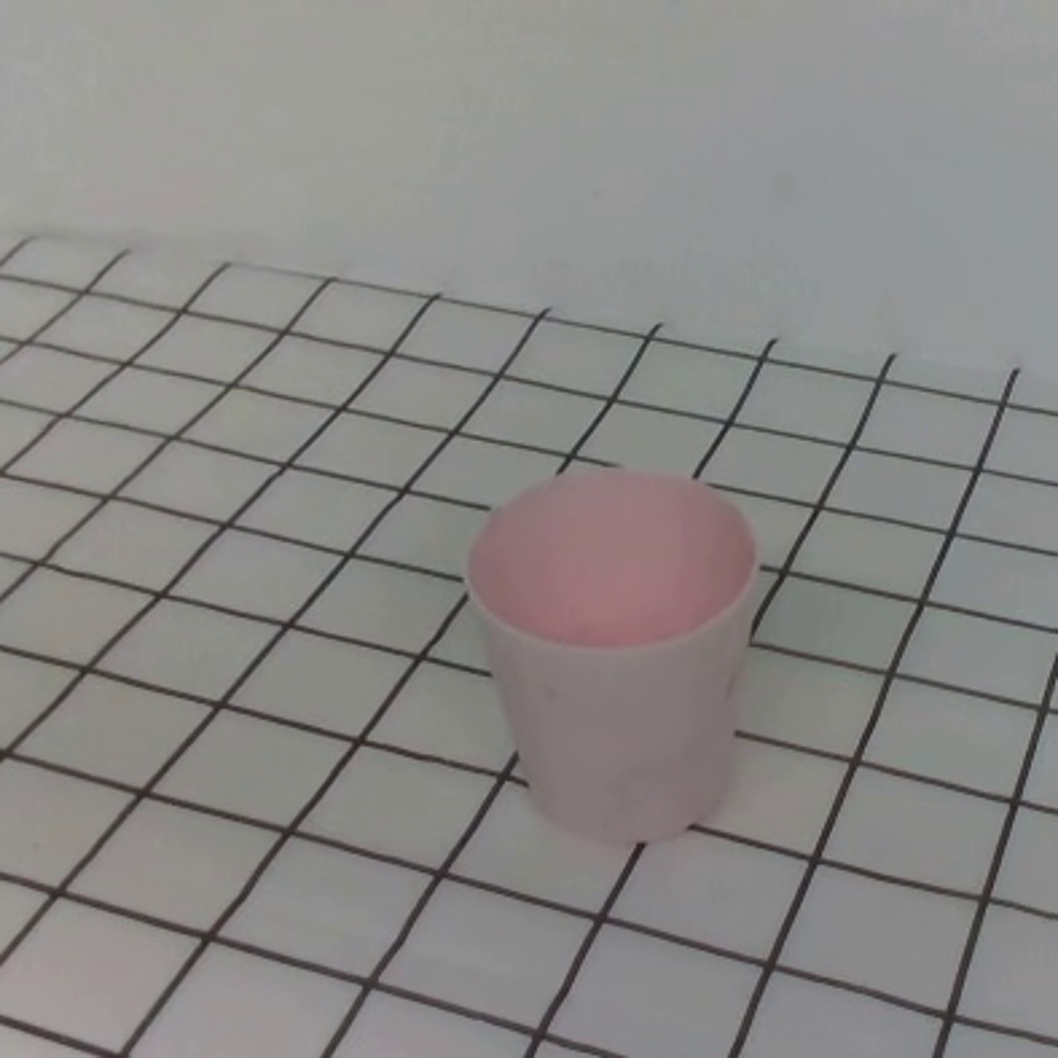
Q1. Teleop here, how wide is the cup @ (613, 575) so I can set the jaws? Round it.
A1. About 6 centimetres.

